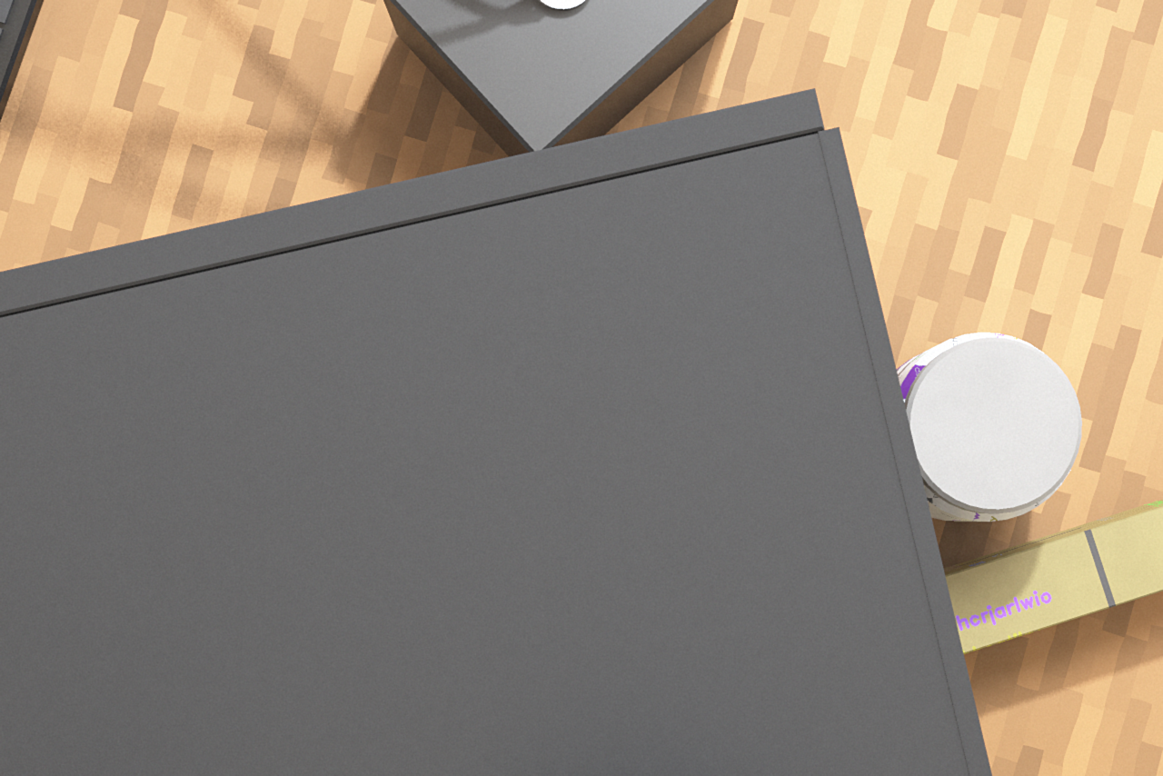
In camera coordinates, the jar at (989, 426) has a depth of 0.940 m.
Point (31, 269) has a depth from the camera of 0.708 m.
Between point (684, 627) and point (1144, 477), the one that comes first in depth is point (684, 627).
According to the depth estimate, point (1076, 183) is 1.053 m from the camera.
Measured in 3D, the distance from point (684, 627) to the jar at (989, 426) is 0.286 m.
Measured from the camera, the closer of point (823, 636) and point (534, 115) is point (823, 636).
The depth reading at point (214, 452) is 0.704 m.
